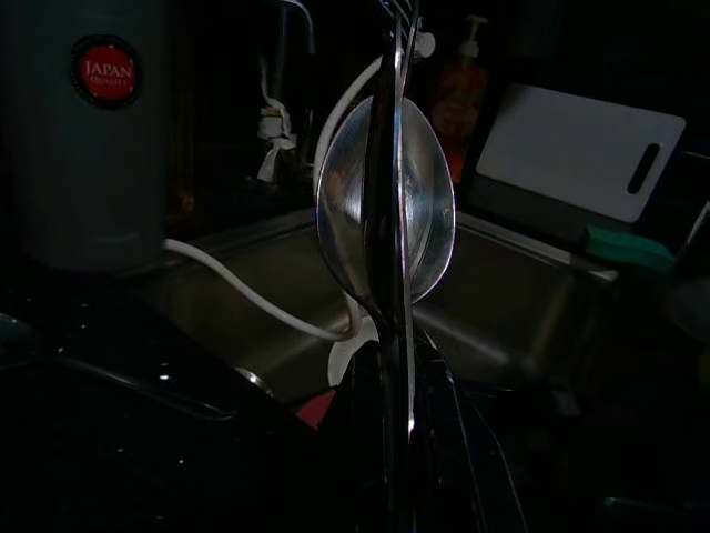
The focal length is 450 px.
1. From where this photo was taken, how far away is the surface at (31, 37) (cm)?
28 cm.
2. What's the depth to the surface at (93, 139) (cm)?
31 cm.
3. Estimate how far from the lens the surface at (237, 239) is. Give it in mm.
504 mm.
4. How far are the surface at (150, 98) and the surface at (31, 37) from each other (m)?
0.08 m.
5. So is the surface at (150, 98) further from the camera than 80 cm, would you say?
No.
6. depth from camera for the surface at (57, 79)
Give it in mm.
288 mm.
